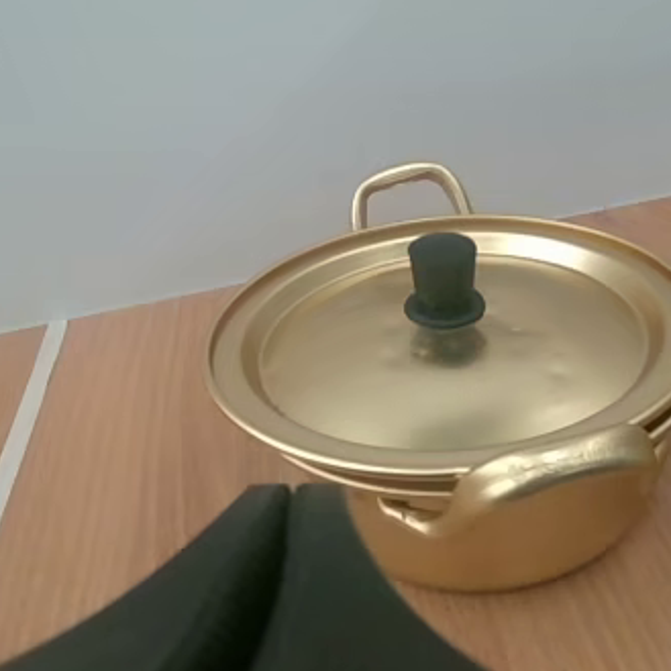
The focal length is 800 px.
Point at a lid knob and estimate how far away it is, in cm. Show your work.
Position in the image: (443, 260)
Opposite edges: (444, 233), (444, 329)
Size in pixels = 329 - 233 = 96 px
Physical size ≈ 3.2 cm
Distance from the camera = focal length * physical size / size in pixels = 800 * 3.2 / 96 = 26.7 cm
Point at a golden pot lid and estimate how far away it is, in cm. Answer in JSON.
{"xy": [561, 331], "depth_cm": 26.6}
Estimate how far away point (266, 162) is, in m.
0.445
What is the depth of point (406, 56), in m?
0.424
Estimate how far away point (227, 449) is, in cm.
35.6
